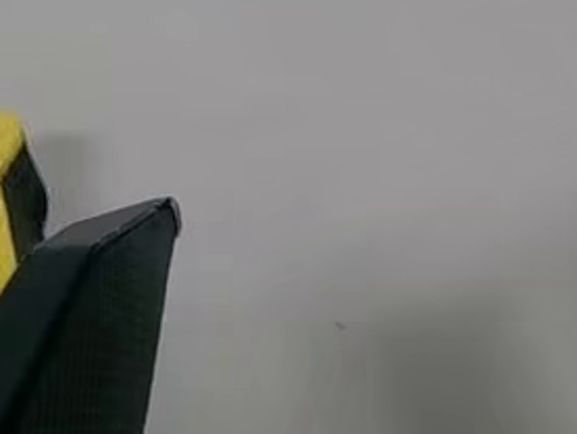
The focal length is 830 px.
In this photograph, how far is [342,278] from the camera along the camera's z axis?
155 mm

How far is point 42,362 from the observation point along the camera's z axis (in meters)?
0.067

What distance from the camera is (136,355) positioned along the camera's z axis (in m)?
0.090

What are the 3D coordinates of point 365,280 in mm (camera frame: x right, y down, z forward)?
(15, 12, 155)

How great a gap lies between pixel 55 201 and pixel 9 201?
0.019m

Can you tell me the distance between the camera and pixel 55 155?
178mm

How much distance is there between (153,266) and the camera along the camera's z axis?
9.7cm

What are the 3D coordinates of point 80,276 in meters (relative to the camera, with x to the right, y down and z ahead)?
(-0.019, 0.005, 0.076)

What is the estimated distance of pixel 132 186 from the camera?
171 millimetres

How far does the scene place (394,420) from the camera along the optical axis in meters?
0.137

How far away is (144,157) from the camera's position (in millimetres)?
177

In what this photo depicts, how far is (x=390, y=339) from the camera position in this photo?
14.7 cm

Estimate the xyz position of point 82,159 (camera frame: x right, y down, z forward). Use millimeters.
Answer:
(-43, -12, 177)
